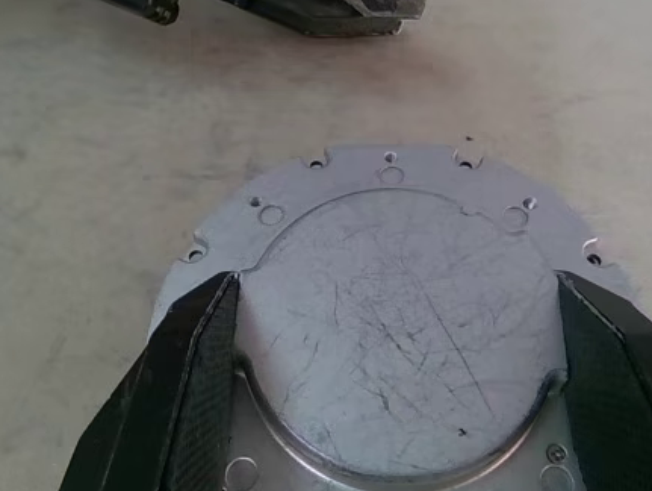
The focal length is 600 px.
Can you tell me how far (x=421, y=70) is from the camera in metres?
0.181

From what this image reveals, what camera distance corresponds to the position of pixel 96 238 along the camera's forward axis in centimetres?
15.2

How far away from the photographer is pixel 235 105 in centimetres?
17.4

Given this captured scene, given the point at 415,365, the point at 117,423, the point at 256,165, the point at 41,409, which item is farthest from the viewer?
the point at 256,165

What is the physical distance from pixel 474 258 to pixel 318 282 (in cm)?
2.8

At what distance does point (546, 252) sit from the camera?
0.356ft

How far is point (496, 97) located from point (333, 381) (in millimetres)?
112

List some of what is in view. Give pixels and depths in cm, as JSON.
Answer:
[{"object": "lid", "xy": [397, 341], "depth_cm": 10.0}]

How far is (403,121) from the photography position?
16.9 cm

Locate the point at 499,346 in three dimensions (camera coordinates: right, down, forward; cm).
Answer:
(2.8, 1.6, 9.9)

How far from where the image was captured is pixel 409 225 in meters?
0.112

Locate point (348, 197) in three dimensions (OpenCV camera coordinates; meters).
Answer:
(0.004, -0.009, 0.116)

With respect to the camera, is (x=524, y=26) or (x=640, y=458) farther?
(x=524, y=26)

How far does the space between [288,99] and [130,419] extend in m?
0.122

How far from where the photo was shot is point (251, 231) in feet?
0.372

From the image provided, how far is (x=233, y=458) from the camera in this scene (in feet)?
0.311

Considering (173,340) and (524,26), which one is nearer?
(173,340)

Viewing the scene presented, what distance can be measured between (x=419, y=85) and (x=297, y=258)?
9.0 centimetres
